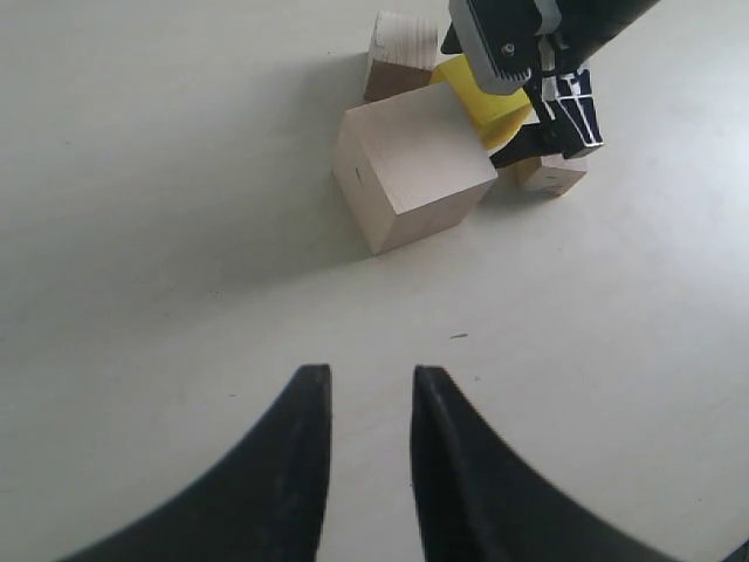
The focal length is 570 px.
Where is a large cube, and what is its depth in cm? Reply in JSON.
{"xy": [412, 164], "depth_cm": 37.4}
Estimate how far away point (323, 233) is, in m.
0.43
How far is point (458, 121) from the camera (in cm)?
39.2
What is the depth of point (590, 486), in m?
0.40
